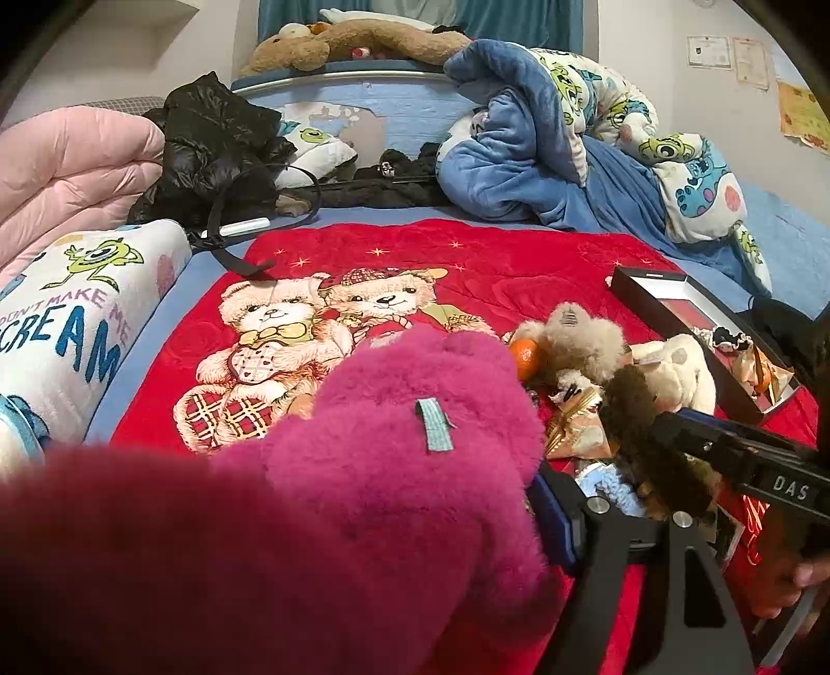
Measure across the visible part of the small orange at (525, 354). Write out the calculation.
Real size ~ 3.1 cm
Endpoints: (521, 339), (532, 376)
Apparent size = sqrt((532 - 521)**2 + (376 - 339)**2) = 39 px
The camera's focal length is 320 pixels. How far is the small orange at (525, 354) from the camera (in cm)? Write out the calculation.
Depth = focal length * real size / apparent size = 320 * 3.1 / 39 = 25.4 cm
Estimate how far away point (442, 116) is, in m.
0.919
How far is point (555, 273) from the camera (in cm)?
45.4
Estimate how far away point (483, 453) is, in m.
0.076
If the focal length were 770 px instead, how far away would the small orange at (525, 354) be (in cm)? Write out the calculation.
Depth = focal length * real size / apparent size = 770 * 3.1 / 39 = 61.2 cm
